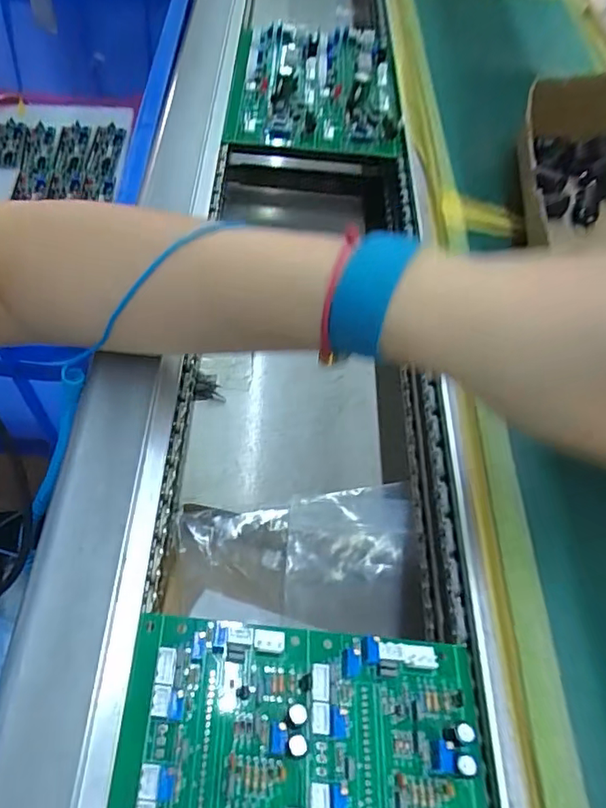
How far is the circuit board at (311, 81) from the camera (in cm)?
44.6
